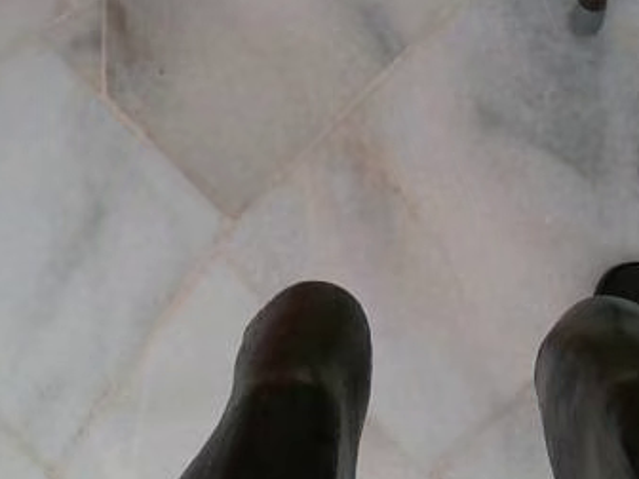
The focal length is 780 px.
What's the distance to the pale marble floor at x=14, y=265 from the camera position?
Approximately 735 mm.
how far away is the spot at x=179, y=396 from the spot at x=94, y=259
Looks like 146 mm.
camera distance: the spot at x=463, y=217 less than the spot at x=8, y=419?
Yes.
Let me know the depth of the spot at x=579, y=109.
Close to 612 mm.
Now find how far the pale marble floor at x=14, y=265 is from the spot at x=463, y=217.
Just about 413 mm.
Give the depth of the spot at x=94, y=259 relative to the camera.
714 mm.
